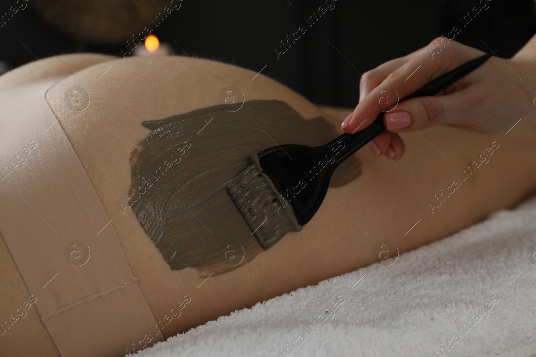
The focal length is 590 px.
- Between the spot at (17, 301) and the black applicator brush located at (306, 174), which is nearer the lens?
- the spot at (17, 301)
- Is the spot at (150, 230) at a shallower depth than the black brush handle?
- yes
- Which is nearest the camera out of the spot at (375, 155) and the spot at (260, 153)?
- the spot at (260, 153)
- The spot at (17, 301) is how far from the black brush handle located at (423, 91)?
- 280mm
- Compute the norm of the vector from the black applicator brush located at (306, 174) to the spot at (375, 155).
- 75mm
